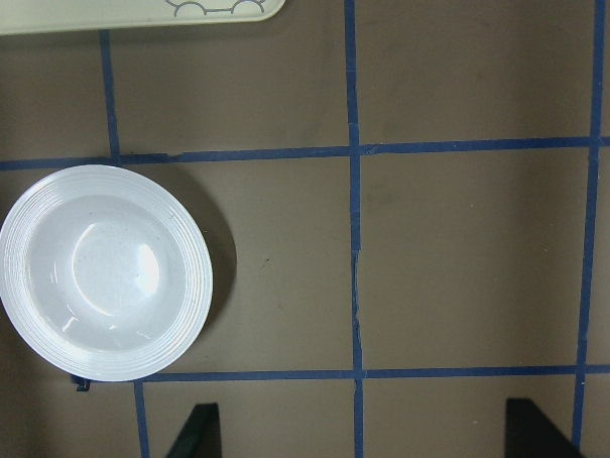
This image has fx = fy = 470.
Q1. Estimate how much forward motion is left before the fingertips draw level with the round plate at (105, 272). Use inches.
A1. I'd say 13.2 inches.

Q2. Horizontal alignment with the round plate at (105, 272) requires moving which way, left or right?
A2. Hmm, left.

